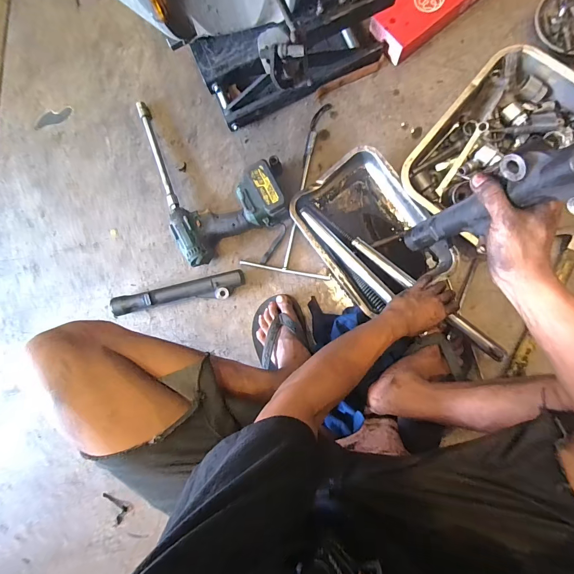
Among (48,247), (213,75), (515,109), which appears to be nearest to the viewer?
(213,75)

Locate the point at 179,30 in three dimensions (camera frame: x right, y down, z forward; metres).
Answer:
(-0.181, -0.433, 0.547)

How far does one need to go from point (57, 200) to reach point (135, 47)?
1.379 feet

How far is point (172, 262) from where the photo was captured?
744mm

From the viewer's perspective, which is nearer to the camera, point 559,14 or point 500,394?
point 500,394

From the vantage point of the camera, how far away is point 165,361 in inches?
18.28

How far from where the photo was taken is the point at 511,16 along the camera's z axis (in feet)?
2.33

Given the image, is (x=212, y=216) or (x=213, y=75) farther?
(x=212, y=216)

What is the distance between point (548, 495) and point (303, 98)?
30.79 inches

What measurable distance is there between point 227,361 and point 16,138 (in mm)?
775

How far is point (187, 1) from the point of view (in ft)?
1.70

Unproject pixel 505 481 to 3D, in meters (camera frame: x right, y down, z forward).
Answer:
(0.237, 0.211, 0.352)

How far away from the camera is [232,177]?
73.9 centimetres

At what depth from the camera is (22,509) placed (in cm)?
77.0

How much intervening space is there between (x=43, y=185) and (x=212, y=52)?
520 millimetres

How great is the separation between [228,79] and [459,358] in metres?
0.77

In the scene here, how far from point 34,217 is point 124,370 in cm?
58.2

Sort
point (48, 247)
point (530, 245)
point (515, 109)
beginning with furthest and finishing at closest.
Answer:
point (48, 247), point (515, 109), point (530, 245)

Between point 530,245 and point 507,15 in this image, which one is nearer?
point 530,245

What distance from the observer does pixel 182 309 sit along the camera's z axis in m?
0.74

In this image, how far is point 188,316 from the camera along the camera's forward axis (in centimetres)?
73.8

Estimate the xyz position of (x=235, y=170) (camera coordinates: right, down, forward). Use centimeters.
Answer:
(-11.8, -26.4, 73.8)

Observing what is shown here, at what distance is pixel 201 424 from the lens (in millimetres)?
434
